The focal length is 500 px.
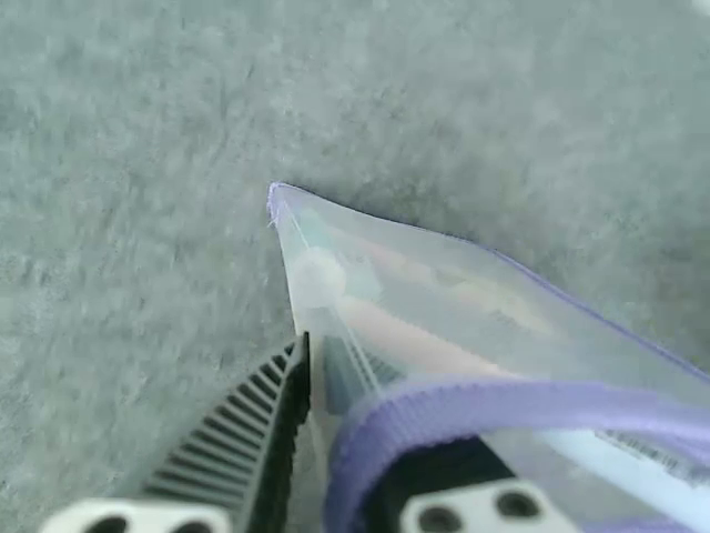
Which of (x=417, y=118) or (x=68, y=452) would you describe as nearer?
(x=68, y=452)

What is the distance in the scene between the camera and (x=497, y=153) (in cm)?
33.6

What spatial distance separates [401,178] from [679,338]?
245mm

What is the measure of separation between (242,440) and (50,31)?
0.27m

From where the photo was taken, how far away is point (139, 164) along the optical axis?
0.882 feet

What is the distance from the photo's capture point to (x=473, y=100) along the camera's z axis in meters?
0.33

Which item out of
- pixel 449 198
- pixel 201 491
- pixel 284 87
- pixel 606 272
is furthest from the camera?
pixel 606 272

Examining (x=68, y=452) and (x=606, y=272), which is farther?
(x=606, y=272)

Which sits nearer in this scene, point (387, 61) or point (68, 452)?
point (68, 452)

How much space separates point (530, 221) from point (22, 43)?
0.31 meters

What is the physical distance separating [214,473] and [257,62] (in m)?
0.26

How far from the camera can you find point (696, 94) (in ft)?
1.29

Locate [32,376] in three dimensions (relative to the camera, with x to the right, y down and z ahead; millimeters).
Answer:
(-158, 54, 247)

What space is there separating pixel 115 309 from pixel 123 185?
0.07 m

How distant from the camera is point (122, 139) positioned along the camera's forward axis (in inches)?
10.52

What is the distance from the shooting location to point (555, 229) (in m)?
0.35

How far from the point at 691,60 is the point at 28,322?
1.612ft

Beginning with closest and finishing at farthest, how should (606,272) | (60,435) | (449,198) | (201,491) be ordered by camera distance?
(201,491) < (60,435) < (449,198) < (606,272)

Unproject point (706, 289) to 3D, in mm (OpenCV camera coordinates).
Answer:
(270, 17, 385)

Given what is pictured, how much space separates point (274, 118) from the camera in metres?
0.29

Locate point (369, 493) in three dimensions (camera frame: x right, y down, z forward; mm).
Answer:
(3, 39, 87)

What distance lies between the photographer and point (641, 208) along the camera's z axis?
370mm

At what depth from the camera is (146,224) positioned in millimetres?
268
